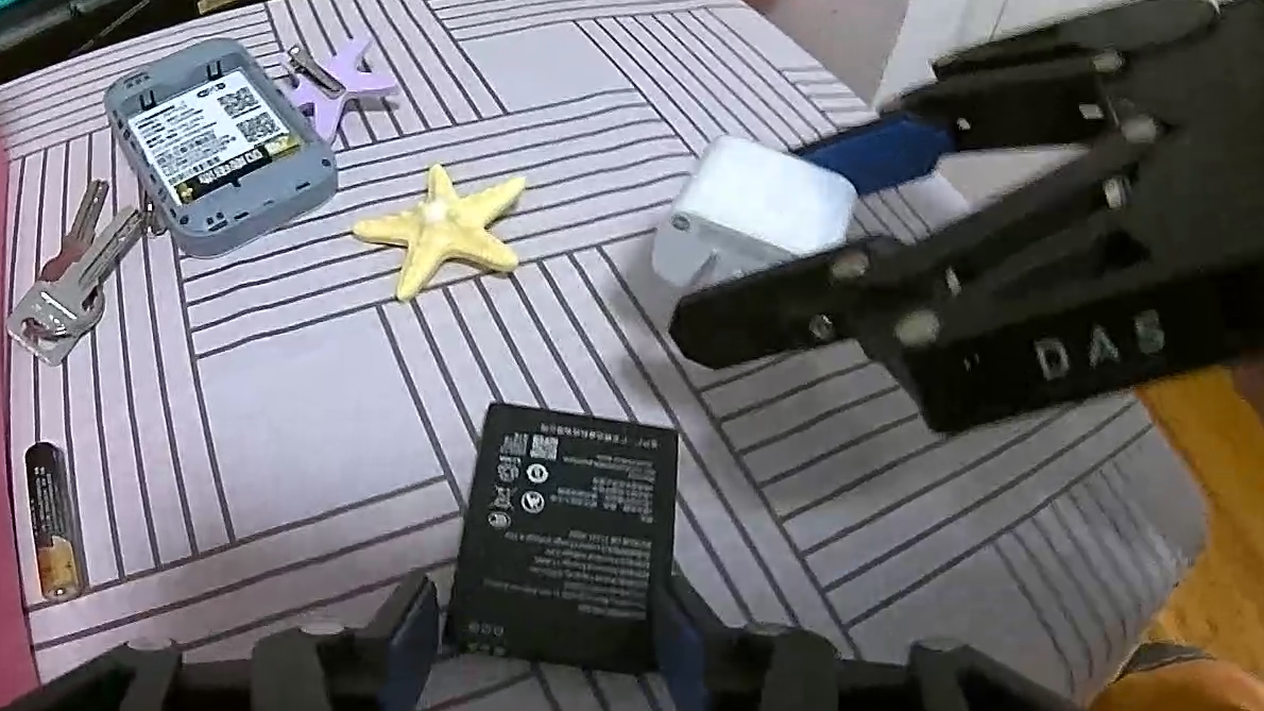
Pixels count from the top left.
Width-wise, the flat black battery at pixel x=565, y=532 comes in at 4.8 centimeters.
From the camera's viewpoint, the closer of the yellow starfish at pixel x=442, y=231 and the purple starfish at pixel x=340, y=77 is the yellow starfish.
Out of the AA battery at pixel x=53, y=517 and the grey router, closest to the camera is the AA battery.
